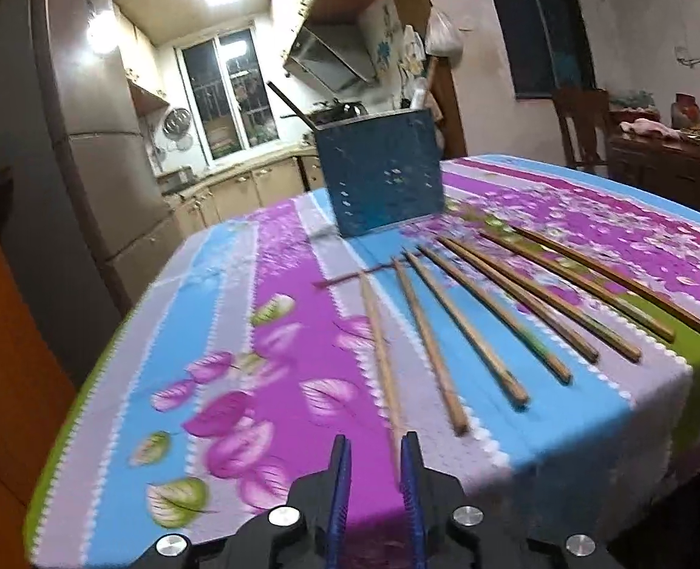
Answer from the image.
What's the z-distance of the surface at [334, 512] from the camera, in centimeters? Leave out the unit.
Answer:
7.5
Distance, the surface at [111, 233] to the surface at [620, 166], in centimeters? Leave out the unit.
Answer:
167.1
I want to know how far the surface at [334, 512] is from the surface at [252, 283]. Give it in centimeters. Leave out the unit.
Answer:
35.7
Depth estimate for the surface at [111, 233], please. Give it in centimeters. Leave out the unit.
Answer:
83.4
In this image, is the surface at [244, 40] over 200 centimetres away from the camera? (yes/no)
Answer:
Yes.
